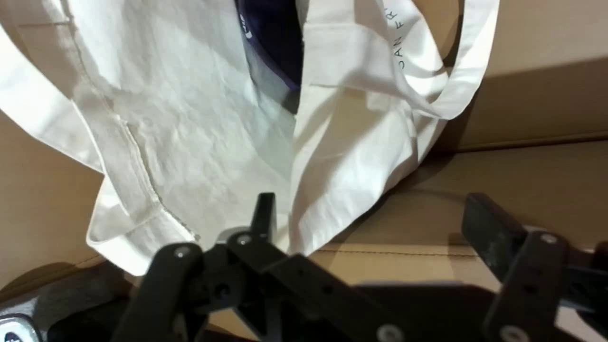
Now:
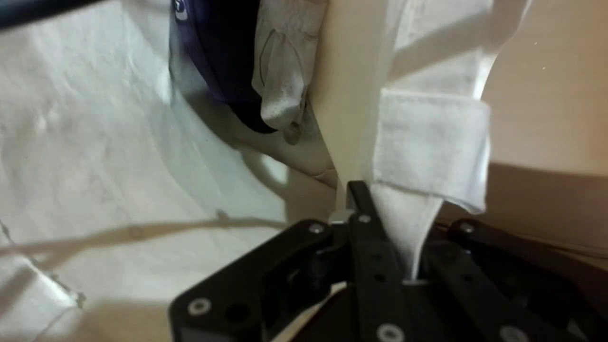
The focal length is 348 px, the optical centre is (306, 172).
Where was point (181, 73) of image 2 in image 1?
[262, 79]
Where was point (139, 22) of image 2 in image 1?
[222, 50]
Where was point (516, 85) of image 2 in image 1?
out of view
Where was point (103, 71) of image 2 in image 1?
[206, 91]
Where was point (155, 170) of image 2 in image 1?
[257, 153]
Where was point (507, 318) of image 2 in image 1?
on the gripper
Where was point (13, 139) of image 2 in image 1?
[165, 143]
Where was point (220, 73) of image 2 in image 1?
[286, 68]
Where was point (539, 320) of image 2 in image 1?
on the gripper
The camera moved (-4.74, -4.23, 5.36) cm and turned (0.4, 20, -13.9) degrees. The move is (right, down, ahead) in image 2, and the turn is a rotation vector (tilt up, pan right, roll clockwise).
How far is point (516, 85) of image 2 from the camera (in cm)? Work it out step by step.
Match in image 1: out of view, so can't triangulate
Estimated depth ≈ 33.5 cm
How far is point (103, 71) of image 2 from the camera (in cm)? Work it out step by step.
Match in image 1: (206, 91)
Lens distortion: small
Corrected for the turn = (206, 91) rotated by (-0.4, -20, 13.9) degrees = (83, 38)
Shift in y = 38 − 71 = -33 px
Pixels from centre = 38 − 172 = -134 px
Depth = (focal length × move down − pixels from centre × move ahead) / shift = (348 × (-4.23) − (-134) × 5.36) / (-33) = (-1472.04 − (-718.24)) / (-33) = -753.8 / (-33) = 22.8 cm
